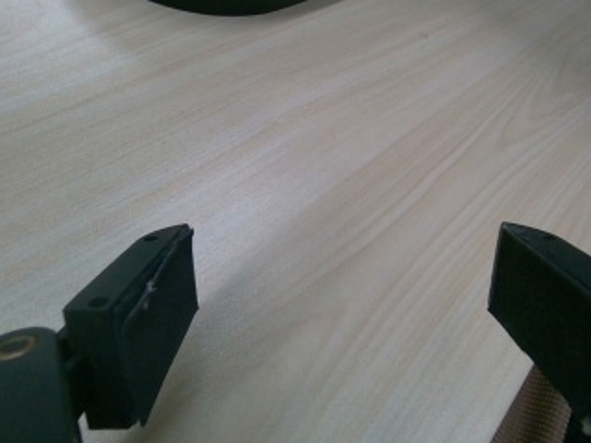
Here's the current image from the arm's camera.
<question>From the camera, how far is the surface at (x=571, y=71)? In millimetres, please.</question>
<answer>About 274 mm.</answer>
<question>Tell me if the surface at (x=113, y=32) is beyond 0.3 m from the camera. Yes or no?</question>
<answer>No.</answer>
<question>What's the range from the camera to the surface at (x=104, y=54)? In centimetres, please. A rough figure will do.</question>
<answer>About 17 cm.</answer>
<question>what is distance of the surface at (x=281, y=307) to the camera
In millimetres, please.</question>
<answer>About 141 mm.</answer>
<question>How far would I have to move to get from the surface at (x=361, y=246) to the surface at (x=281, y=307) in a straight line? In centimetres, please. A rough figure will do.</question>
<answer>About 4 cm.</answer>
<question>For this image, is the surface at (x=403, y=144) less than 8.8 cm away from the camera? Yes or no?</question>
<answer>No.</answer>
